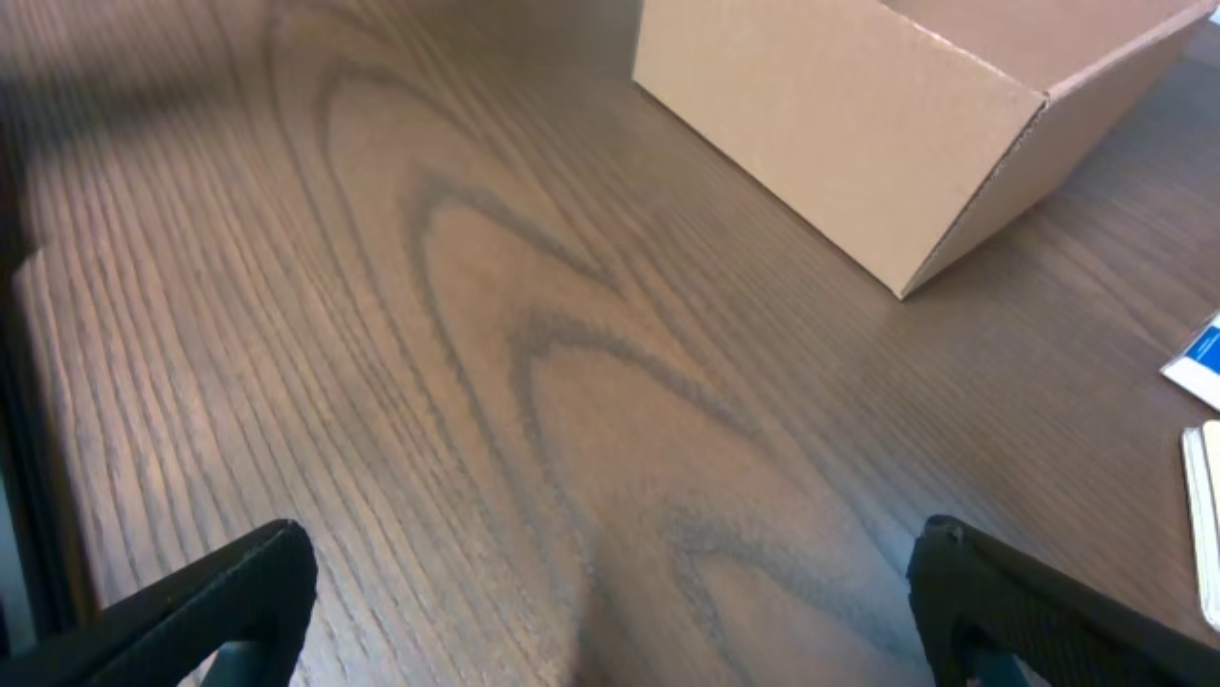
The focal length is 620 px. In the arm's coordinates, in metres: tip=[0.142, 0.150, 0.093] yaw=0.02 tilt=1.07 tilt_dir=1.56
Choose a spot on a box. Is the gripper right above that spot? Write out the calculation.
Box: at (908, 111)
Where the gripper would land: (580, 675)
Error right in the image ≈ 0.111 m
Error up in the image ≈ 0.174 m
Image right, in the arm's axes = (cos(yaw), sin(yaw)) = (cos(0.02), sin(0.02)) = (1.000, 0.020)
Image up, in the arm's axes = (-sin(yaw), cos(yaw)) = (-0.020, 1.000)
Move = error right × image right + error up × image up = 0.111 × (1.000, 0.020) + 0.174 × (-0.020, 1.000) = (0.108, 0.176) m
Goal = tip + move = (0.142, 0.150) + (0.108, 0.176) = (0.250, 0.326) m
Distance to move = √(0.108² + 0.176²) = 0.206 m
Lined up (within 0.02 m)? 0.206 ≥ 0.02, so no
